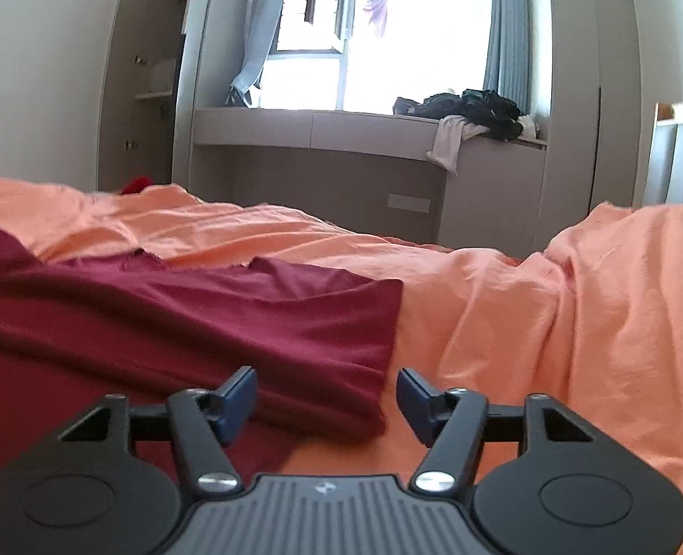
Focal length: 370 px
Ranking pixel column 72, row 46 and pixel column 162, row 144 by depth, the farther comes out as pixel column 162, row 144.
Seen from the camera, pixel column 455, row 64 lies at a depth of 2.05 m.
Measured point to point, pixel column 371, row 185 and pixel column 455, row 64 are 1.02 m apart.
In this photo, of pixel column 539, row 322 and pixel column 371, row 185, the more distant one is pixel column 371, row 185.
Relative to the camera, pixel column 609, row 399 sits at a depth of 0.19 m.
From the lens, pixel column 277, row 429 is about 0.17 m away.
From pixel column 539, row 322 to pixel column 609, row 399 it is 0.09 m.
